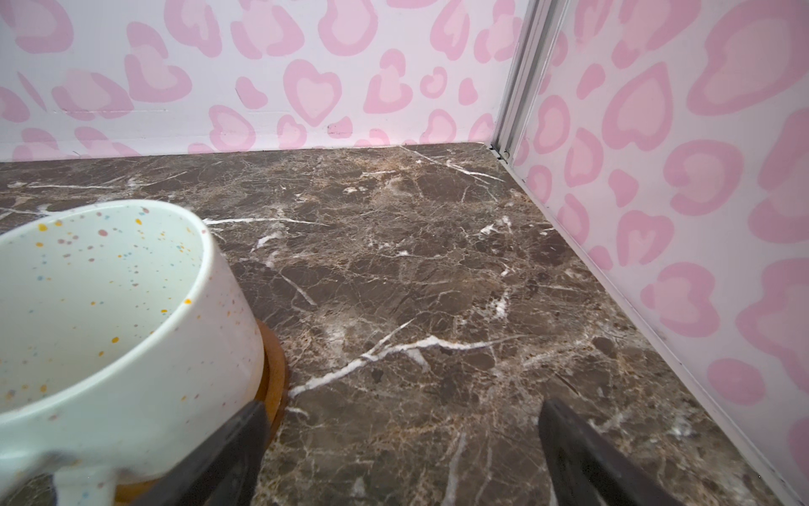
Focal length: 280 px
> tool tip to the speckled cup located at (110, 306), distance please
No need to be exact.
16 cm
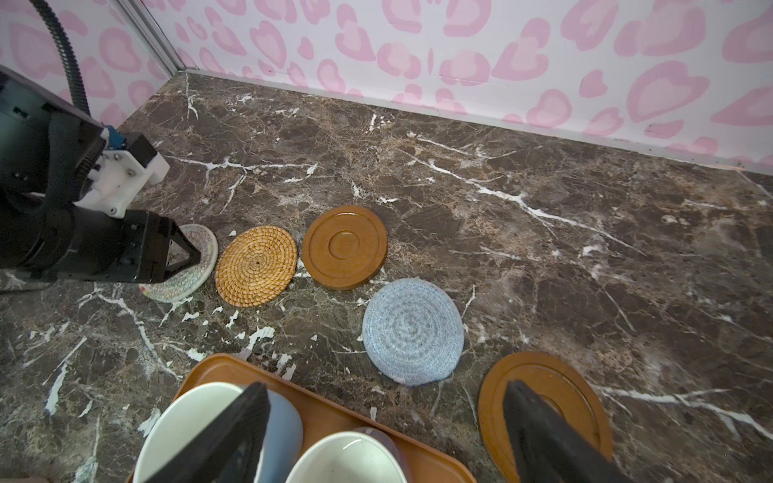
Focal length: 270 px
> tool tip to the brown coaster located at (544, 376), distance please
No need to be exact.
23 cm
